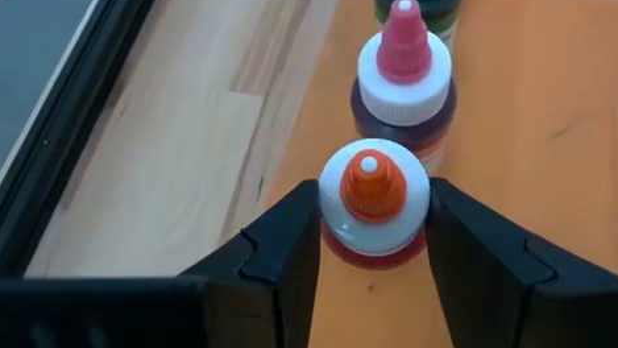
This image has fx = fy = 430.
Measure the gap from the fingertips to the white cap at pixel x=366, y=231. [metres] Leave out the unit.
0.014

